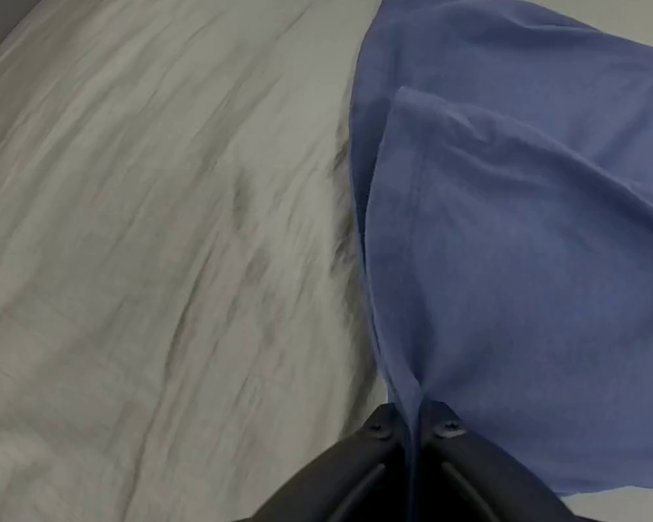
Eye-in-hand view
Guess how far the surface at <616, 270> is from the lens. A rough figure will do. 5 inches
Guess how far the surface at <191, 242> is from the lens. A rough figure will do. 6 inches
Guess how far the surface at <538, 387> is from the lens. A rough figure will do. 5 inches
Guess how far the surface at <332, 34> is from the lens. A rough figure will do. 8 inches
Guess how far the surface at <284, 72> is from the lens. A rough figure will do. 8 inches
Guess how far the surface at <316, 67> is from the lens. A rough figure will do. 8 inches
